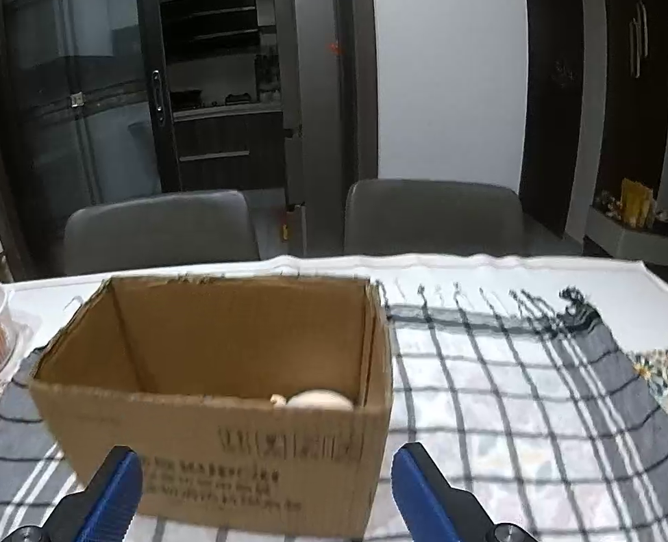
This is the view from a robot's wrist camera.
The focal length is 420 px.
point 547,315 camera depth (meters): 0.575
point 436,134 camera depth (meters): 1.448
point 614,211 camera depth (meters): 2.222
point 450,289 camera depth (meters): 0.632
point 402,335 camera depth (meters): 0.520
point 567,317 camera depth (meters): 0.572
